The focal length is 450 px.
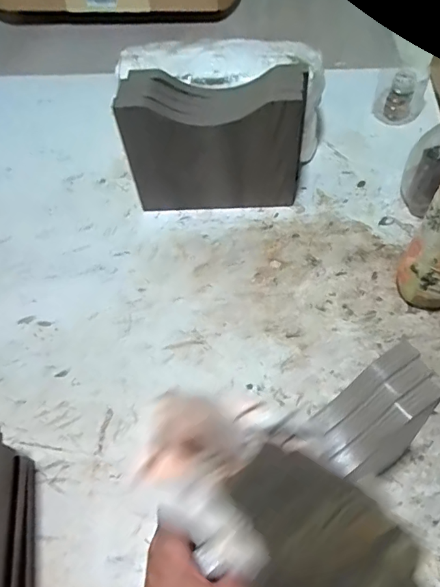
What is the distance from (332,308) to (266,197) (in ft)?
0.57

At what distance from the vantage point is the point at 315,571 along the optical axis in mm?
191

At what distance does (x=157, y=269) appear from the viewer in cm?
55.5

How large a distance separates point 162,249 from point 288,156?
0.18 meters

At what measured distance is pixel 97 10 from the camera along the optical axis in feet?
2.75

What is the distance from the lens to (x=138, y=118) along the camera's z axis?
50.0 cm

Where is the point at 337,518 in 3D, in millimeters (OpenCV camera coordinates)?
(57, 109, 207)

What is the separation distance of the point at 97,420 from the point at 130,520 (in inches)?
4.16

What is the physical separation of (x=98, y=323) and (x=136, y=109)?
0.23m

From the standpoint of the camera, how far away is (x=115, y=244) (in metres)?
0.58

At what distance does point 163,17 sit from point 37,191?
17.79 inches

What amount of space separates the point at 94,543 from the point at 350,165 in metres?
0.55

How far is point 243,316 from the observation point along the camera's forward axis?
0.51 m

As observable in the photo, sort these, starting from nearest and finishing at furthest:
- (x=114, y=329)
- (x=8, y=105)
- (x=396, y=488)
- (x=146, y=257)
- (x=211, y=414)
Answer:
(x=211, y=414)
(x=396, y=488)
(x=114, y=329)
(x=146, y=257)
(x=8, y=105)

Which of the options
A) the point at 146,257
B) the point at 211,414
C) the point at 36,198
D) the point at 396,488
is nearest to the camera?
the point at 211,414

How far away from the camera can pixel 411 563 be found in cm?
20.8

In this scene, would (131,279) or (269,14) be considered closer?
(131,279)

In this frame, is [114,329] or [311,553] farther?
[114,329]

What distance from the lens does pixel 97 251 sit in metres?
0.58

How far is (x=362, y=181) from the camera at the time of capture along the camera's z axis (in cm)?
62.1

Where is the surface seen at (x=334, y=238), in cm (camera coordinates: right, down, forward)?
(14.3, -6.6, 56.7)

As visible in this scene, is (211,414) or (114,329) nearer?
(211,414)

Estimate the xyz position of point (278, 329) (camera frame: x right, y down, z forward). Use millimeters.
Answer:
(65, 42, 495)
